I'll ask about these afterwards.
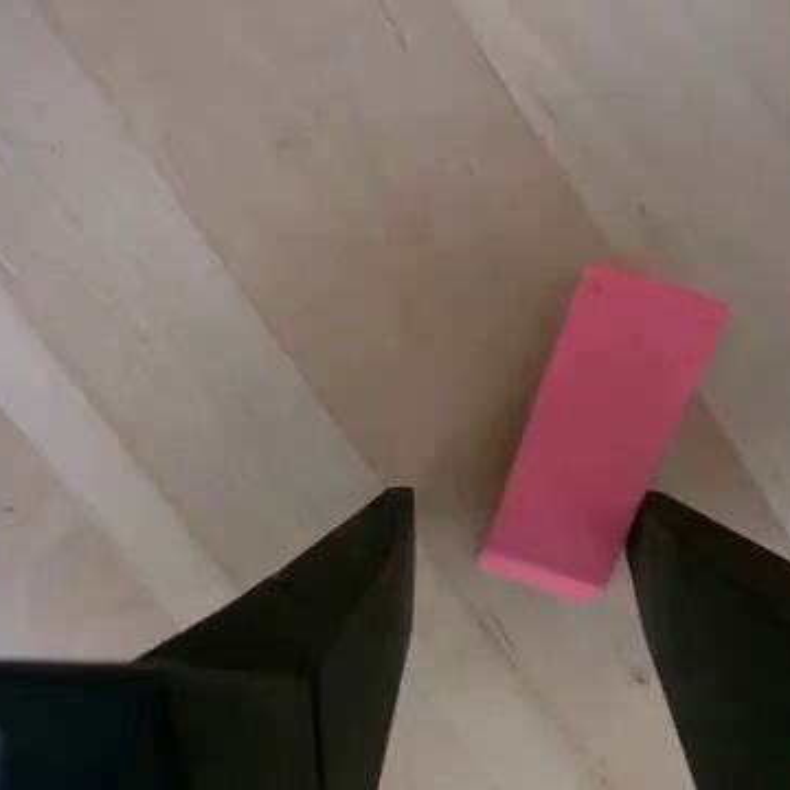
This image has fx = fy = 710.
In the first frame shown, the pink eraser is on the right.
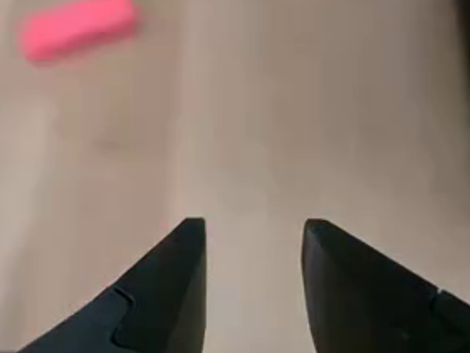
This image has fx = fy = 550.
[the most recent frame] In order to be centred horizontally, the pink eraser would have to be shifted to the right.
